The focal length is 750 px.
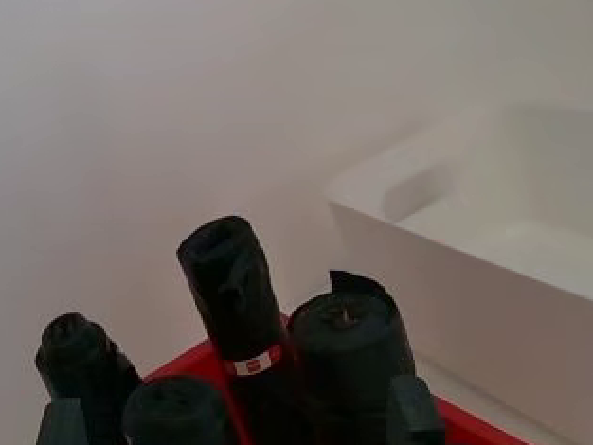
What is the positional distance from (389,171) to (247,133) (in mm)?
114

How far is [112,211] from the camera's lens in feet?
1.745

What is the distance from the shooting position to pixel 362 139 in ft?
2.141

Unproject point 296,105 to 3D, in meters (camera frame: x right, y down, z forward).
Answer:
(-0.001, -0.095, 0.603)

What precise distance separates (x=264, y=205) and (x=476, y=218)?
7.00 inches

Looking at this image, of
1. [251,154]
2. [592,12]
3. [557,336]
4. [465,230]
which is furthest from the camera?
[592,12]

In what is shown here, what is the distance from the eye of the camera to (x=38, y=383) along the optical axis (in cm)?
53.0

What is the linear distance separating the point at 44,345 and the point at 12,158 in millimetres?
176

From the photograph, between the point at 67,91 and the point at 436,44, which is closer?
the point at 67,91

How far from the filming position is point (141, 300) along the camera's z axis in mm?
563

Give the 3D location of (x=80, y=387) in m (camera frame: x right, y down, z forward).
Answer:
(-0.103, 0.078, 0.352)

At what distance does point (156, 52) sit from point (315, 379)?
30.1cm

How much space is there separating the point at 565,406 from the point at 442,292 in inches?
3.56

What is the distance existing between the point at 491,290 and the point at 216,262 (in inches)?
6.02

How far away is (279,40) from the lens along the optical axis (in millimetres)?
580

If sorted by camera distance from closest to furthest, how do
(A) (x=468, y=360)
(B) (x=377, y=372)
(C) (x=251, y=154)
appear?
(B) (x=377, y=372) < (A) (x=468, y=360) < (C) (x=251, y=154)

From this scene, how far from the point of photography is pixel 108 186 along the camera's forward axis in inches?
20.68

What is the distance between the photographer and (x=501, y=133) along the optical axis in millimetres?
628

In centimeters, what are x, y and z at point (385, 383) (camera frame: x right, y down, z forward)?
(3.5, 6.4, 31.0)

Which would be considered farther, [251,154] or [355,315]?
[251,154]

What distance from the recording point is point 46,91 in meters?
0.483

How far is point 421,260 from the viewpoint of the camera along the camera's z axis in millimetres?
471

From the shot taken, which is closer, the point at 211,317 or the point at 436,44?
the point at 211,317
